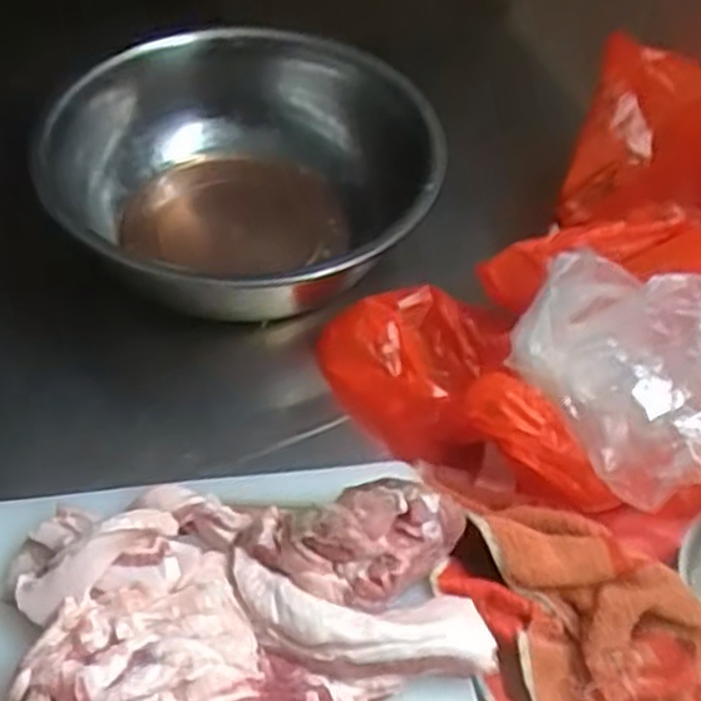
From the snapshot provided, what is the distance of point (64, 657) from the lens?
1.646ft

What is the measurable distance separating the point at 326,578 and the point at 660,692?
215 mm

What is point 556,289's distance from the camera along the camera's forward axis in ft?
2.02

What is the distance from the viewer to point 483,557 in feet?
1.93

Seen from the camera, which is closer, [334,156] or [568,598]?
[568,598]

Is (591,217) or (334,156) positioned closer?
(591,217)

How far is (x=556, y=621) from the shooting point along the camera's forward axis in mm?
568

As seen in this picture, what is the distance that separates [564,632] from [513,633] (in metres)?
0.03

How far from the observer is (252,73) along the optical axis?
0.82m

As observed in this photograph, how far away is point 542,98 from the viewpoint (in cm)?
130.6

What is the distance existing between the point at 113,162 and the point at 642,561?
21.60 inches

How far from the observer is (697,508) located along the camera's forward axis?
620mm

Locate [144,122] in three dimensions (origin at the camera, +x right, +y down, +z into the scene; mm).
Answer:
(-188, -205, 816)

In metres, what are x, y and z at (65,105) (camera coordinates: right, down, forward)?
(-0.249, -0.212, 0.780)

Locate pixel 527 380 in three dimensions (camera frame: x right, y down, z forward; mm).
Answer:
(115, 22, 604)

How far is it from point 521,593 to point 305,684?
6.13 inches

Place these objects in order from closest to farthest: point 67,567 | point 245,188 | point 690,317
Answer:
point 67,567 → point 690,317 → point 245,188

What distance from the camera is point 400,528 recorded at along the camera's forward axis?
551 millimetres

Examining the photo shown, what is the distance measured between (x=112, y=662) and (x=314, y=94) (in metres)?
0.54

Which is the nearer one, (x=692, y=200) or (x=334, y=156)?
(x=692, y=200)

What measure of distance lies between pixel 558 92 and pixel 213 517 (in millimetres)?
941

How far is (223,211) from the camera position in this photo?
34.87 inches

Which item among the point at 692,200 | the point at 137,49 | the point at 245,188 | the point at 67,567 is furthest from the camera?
the point at 245,188
